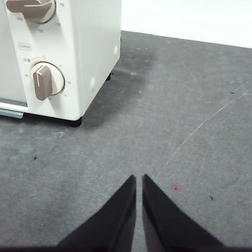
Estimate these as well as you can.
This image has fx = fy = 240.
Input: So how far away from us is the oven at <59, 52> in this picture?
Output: Estimated at 9 inches.
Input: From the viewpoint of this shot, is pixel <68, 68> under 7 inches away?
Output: No
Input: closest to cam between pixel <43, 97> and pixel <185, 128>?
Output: Pixel <43, 97> is closest.
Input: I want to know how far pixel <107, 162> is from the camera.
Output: It's roughly 11 inches from the lens.
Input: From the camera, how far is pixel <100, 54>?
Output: About 12 inches from the camera.
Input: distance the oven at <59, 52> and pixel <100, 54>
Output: It's about 4 inches.
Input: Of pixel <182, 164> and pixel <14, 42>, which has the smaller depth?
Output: pixel <14, 42>
